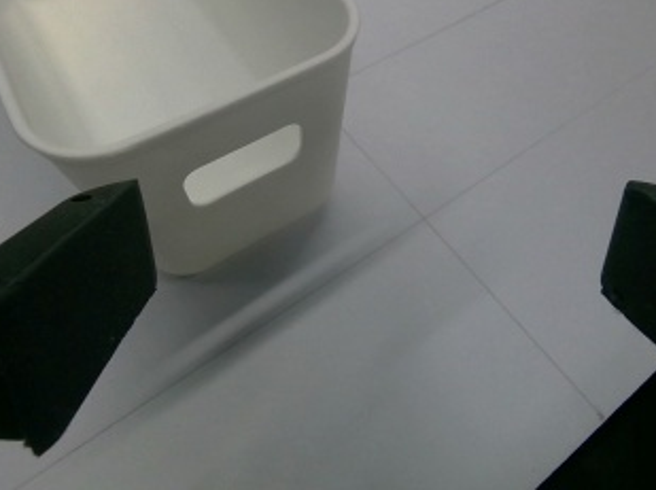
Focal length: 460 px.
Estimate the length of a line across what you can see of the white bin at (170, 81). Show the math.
Physical span: about 9.4 cm
Opposite edges: (13, 127), (340, 127)
Span in pixels = 340 - 13 = 327 px
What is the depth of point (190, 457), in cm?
16.5
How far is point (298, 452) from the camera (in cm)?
16.7
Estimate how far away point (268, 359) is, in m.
0.182
